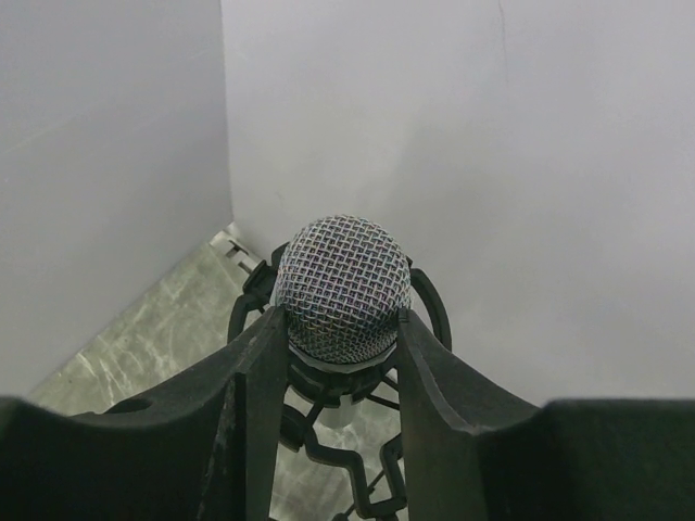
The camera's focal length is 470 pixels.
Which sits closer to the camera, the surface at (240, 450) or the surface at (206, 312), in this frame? the surface at (240, 450)
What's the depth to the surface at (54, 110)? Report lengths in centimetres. 27 cm
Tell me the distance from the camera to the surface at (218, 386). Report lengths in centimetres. 8 cm
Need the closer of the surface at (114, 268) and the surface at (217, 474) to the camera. the surface at (217, 474)
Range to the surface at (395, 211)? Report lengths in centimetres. 36 cm
